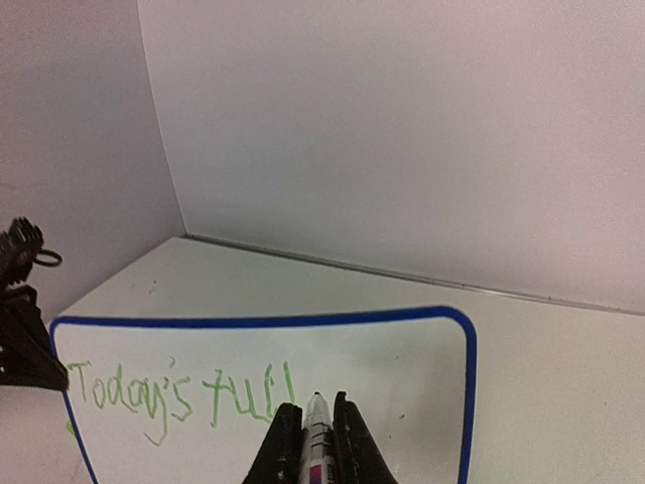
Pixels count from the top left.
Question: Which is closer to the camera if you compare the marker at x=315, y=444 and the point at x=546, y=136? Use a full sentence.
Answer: Of the marker at x=315, y=444 and the point at x=546, y=136, nearest the camera position is the marker at x=315, y=444.

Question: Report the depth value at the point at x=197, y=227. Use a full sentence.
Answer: The camera is separated from the point at x=197, y=227 by 86.3 centimetres.

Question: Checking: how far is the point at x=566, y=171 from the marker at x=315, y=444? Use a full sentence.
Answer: Measured in 3D, the distance from the point at x=566, y=171 to the marker at x=315, y=444 is 50.2 centimetres.

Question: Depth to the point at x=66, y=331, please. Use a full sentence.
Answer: From where the picture was taken, the point at x=66, y=331 is about 21.2 centimetres away.

